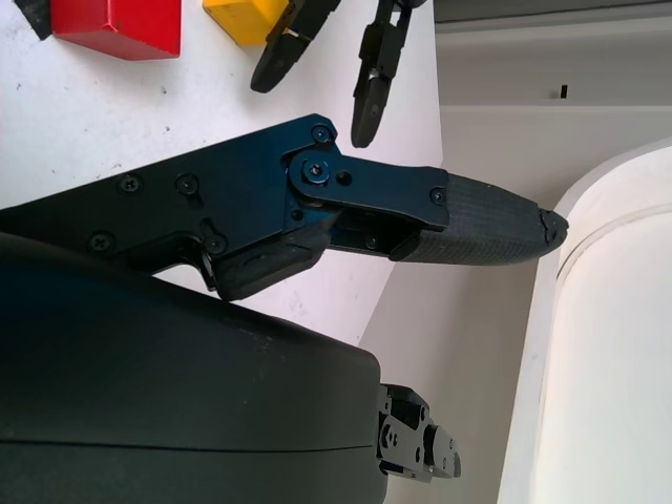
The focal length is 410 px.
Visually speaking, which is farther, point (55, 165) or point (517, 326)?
point (517, 326)

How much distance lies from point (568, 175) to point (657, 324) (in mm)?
507

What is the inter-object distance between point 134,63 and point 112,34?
63 millimetres

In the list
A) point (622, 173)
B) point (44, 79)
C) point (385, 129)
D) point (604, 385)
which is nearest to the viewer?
point (44, 79)

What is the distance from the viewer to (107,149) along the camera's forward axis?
0.872 ft

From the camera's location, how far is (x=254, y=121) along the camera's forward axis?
390 millimetres

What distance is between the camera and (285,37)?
30.0 cm

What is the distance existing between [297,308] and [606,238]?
112.6 cm

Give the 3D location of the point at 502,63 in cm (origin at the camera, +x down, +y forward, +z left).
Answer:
(-85.4, 184.4, -70.9)

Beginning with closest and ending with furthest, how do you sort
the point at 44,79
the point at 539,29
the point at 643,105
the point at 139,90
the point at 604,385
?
the point at 44,79 → the point at 139,90 → the point at 604,385 → the point at 643,105 → the point at 539,29

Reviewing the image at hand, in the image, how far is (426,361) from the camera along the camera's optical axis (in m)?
1.012

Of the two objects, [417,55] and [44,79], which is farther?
[417,55]

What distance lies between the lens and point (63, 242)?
67mm

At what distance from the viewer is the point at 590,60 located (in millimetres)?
1685

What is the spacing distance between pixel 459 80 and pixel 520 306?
1.178m

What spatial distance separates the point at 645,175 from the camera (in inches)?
45.50

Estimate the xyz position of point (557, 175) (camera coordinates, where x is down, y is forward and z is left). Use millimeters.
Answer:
(-245, 1303, -674)

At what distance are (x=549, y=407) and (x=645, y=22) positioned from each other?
5.779ft

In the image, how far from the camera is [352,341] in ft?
2.429

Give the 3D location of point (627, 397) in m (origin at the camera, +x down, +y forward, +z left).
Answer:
(0.325, 0.920, -0.636)

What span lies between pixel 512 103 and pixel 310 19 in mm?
1544

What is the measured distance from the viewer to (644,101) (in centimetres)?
143.9

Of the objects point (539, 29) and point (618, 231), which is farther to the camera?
point (539, 29)
